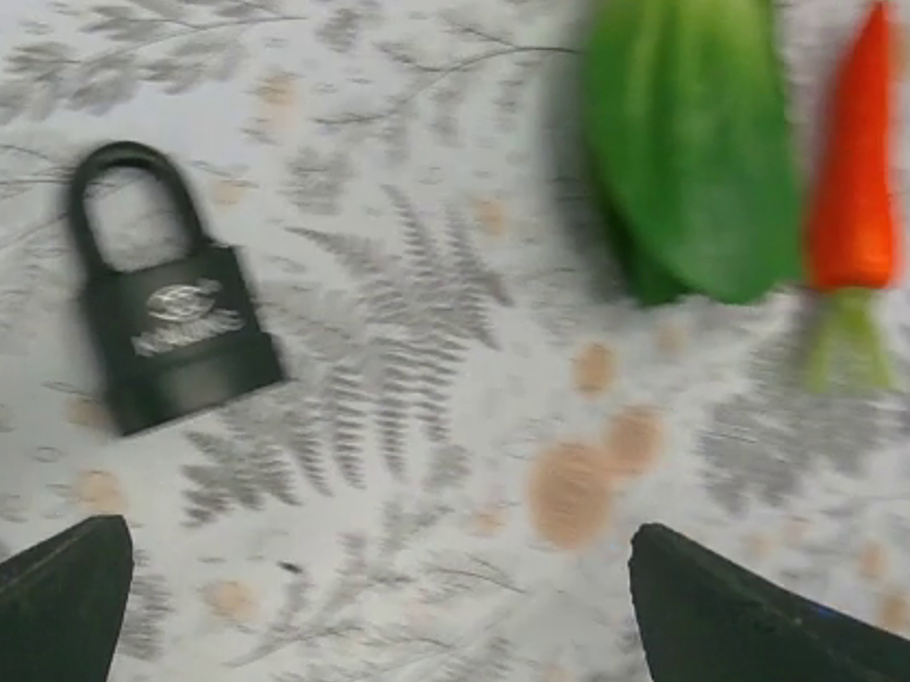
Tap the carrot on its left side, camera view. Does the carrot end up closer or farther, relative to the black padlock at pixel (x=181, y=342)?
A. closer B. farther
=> B
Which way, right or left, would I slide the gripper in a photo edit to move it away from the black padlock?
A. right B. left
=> A
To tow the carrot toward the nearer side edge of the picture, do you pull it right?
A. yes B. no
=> A
